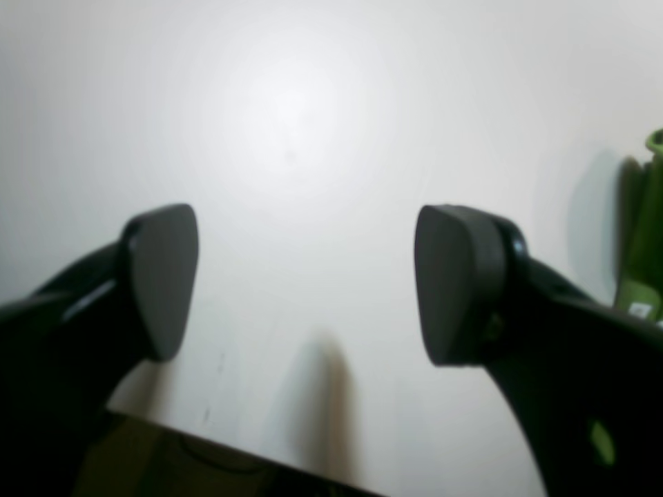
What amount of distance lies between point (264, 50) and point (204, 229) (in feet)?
0.33

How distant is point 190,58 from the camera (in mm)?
188

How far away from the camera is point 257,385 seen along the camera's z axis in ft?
0.56

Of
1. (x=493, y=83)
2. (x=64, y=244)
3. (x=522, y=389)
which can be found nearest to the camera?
(x=522, y=389)

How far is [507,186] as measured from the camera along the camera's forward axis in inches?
8.44

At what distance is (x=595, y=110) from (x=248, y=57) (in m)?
0.21

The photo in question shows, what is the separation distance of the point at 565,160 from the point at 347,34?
0.14 m

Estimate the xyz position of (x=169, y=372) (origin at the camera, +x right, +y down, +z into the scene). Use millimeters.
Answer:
(-73, 55, 163)

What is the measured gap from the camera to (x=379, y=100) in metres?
0.21

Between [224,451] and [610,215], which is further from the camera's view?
[610,215]

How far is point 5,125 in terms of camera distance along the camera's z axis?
16.4 cm

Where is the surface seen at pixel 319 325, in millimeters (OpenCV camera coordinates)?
(-6, 37, 180)

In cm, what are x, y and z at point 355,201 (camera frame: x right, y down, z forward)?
(1.2, -2.4, 19.4)

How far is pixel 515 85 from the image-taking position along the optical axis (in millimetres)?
227

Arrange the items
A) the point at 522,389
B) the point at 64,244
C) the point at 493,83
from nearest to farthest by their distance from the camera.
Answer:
the point at 522,389
the point at 64,244
the point at 493,83

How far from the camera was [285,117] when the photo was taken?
0.19 meters

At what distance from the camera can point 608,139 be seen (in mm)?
235

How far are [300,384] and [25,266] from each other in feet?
0.44

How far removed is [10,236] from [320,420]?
0.16m

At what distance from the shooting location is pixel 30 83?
0.17 meters

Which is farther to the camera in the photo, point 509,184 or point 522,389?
point 509,184

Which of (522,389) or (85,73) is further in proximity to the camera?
(85,73)

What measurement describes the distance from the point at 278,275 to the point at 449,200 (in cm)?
10.0
